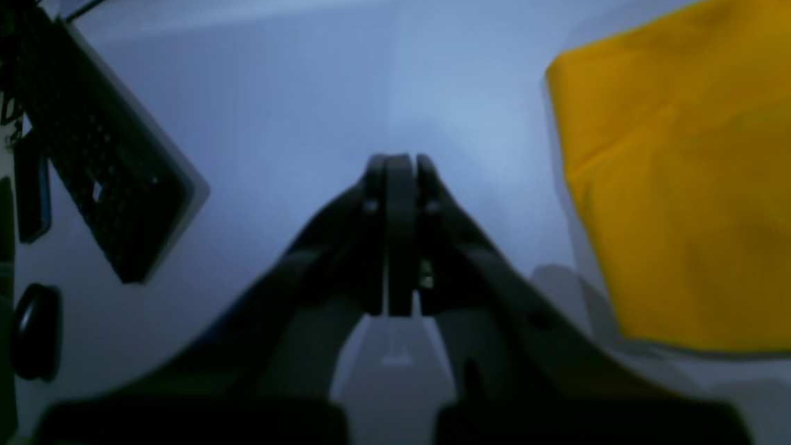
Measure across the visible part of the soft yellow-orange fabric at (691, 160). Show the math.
True span ≈ 16.6 cm
Edge pixels: (691, 6), (691, 347)
Span in the image = 347 − 6 = 341 px
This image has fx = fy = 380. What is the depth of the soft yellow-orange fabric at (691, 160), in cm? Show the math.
Distance from the camera = focal length × true span / span in the image = 380 × 16.6 / 341 = 18.5 cm
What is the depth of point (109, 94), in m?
0.418
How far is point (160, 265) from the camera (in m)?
0.369
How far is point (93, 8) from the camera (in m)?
0.509
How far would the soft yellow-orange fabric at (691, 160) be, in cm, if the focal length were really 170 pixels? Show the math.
Distance from the camera = focal length × true span / span in the image = 170 × 16.6 / 341 = 8.3 cm
